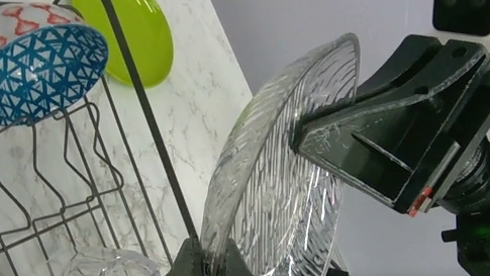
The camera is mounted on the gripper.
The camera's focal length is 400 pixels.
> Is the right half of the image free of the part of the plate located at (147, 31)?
Yes.
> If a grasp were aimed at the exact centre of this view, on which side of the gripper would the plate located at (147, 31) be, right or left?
Left.
